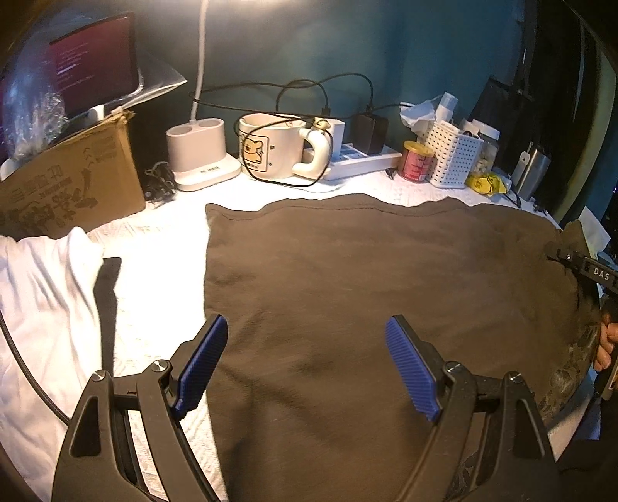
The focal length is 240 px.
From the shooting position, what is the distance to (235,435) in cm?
10.6

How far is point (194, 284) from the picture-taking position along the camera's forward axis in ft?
0.622

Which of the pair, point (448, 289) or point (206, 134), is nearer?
point (448, 289)

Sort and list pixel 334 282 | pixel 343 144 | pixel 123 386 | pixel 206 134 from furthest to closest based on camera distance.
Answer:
pixel 343 144, pixel 206 134, pixel 334 282, pixel 123 386

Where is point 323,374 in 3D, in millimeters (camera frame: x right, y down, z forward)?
(10, 77, 140)

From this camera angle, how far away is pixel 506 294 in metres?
0.213

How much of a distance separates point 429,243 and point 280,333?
207 millimetres

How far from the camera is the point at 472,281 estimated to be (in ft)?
0.733

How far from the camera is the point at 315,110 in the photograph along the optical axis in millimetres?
327

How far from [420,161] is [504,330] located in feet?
0.977

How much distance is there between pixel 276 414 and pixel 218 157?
1.129 ft

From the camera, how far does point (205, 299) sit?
0.175 m

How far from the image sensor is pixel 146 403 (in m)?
0.049

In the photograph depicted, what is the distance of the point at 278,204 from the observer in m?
0.250

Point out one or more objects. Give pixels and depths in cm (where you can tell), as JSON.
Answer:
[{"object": "power strip", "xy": [359, 158], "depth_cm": 35.5}, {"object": "cardboard box", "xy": [73, 182]}, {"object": "mug", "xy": [278, 147], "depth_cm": 29.4}, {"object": "red tin", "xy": [415, 160], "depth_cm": 35.4}, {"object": "white quilted table cover", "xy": [155, 247], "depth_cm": 21.0}, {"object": "dark brown garment", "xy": [367, 278], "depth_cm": 20.0}]

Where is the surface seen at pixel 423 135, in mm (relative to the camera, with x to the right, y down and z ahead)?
(221, -228, 370)

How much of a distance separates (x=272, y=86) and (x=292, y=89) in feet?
0.108

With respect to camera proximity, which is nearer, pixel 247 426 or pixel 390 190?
pixel 247 426
